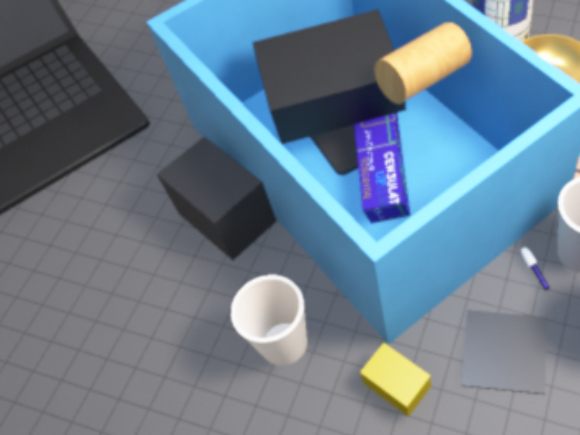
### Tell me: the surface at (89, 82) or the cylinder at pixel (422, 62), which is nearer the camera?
cylinder at pixel (422, 62)

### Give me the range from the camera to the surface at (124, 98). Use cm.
95.2

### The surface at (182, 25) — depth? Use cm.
79.5

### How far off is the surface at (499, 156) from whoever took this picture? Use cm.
61.4

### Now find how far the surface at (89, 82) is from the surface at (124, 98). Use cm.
6.1

